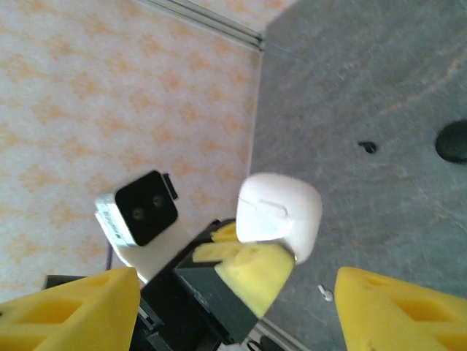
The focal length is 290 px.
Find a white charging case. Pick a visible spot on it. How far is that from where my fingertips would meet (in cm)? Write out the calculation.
Where the fingertips would meet: at (237, 280), depth ≈ 9.3 cm
White charging case: at (279, 208), depth ≈ 14.0 cm
Forward = object depth - fingertip depth = 14.0 - 9.3 = 4.7 cm
Right of the fingertips ≈ 2.1 cm
Down from the fingertips ≈ -1.8 cm
Total distance = √(forward² + right² + down²) = √(4.7² + 2.1² + (-1.8)²) = 5.5 cm
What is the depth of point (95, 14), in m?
0.645
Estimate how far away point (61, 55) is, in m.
0.613
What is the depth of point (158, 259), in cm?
19.5
